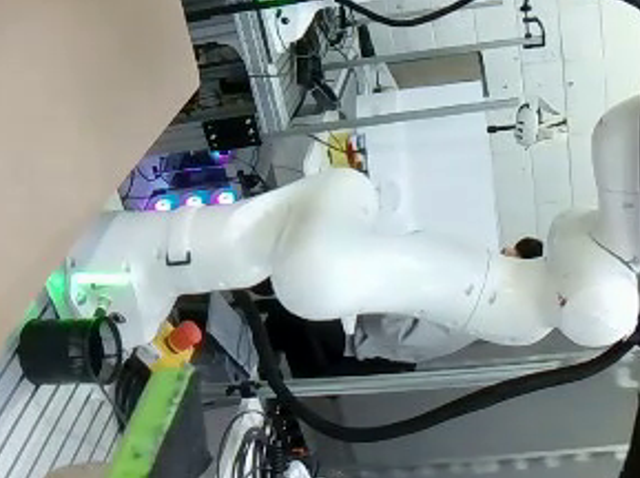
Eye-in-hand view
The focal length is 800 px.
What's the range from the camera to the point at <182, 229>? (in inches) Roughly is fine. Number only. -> 34
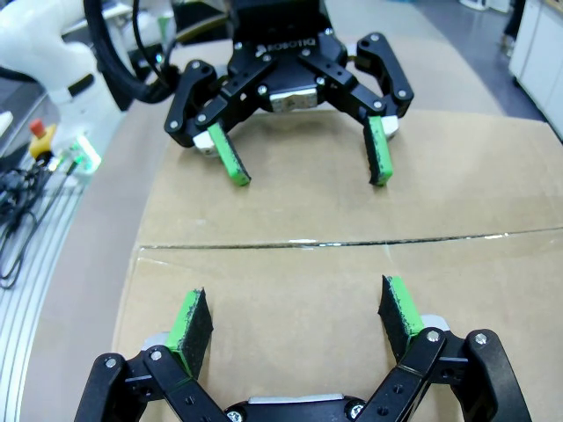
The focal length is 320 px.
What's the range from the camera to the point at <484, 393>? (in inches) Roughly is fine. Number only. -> 3
